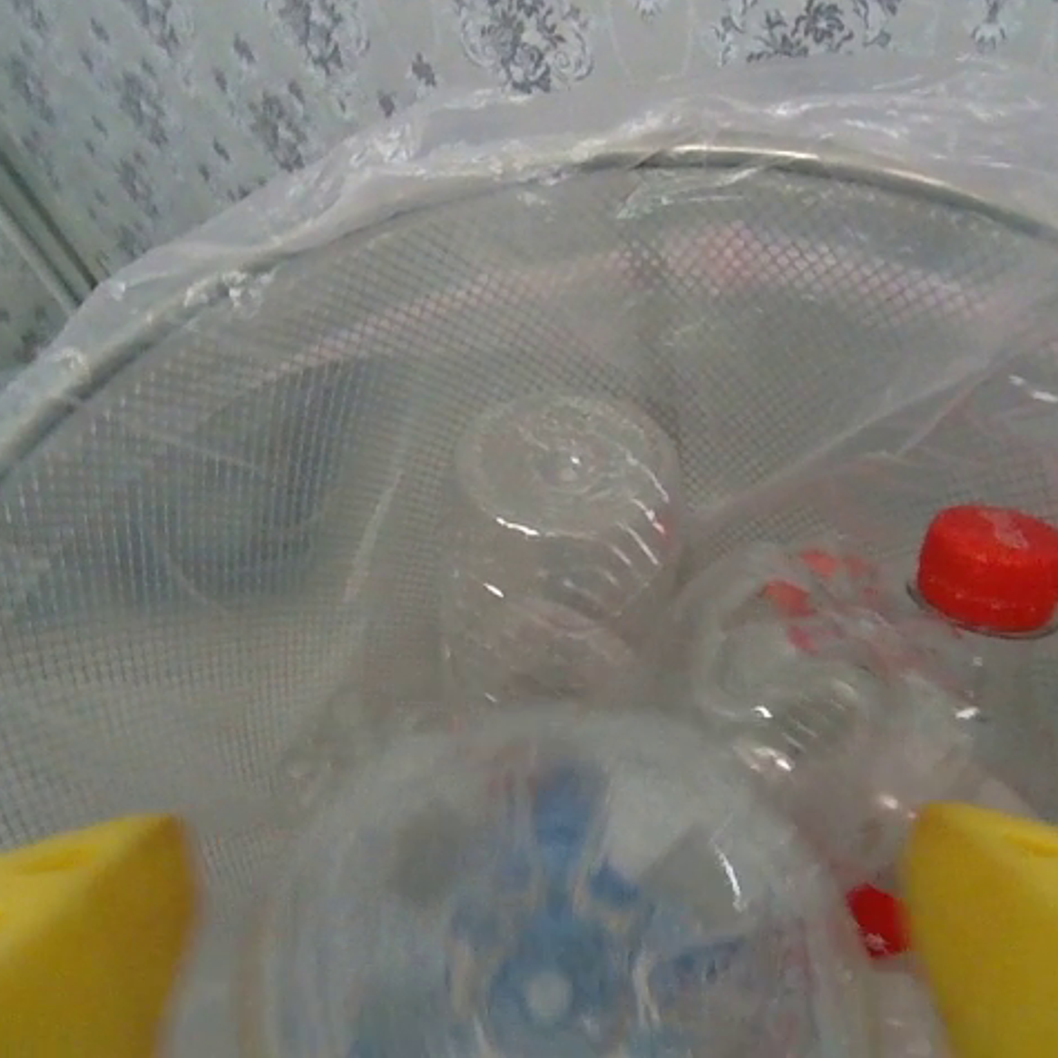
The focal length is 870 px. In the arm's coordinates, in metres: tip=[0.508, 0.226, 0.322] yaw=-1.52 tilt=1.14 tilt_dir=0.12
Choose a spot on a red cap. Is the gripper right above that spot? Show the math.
Red cap: at (994, 566)
Where the gripper would land: (592, 942)
Gap right in the picture: about 0.078 m
Gap up in the picture: about 0.066 m
Picture right, in the arm's axes = (cos(yaw), sin(yaw)) = (cos(-1.52), sin(-1.52)) = (0.051, -0.999)
Picture up, in the arm's axes = (-sin(yaw), cos(yaw)) = (0.999, 0.051)
Move = gap right * picture right + gap up * picture up = 0.078 * (0.051, -0.999) + 0.066 * (0.999, 0.051) = (0.070, -0.075) m
New position = tip + move = (0.508, 0.226) + (0.070, -0.075) = (0.578, 0.151) m
Distance to move = sqrt(0.070^2 + (-0.075)^2) = 0.103 m
Lined up (within 0.02 m)? 0.103 >= 0.02, so no
